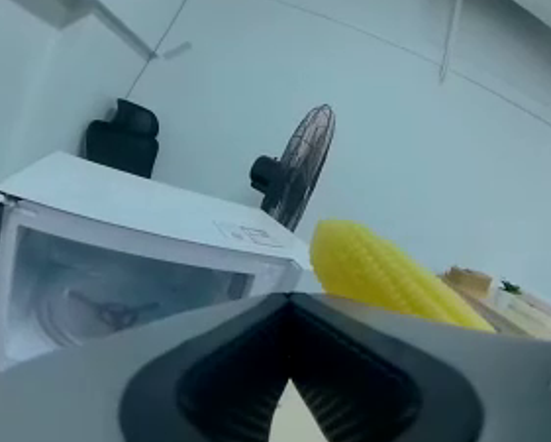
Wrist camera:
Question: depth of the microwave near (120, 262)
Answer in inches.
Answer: Approximately 22.2 inches.

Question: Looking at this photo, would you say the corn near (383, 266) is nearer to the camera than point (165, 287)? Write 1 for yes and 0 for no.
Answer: 1

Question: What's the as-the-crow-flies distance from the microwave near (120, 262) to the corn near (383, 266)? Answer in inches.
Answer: Approximately 22.1 inches.

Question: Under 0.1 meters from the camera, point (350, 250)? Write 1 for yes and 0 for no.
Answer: 0

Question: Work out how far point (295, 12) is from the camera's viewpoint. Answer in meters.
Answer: Approximately 1.552 meters.

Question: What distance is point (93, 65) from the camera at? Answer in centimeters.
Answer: Approximately 108.1 centimeters.

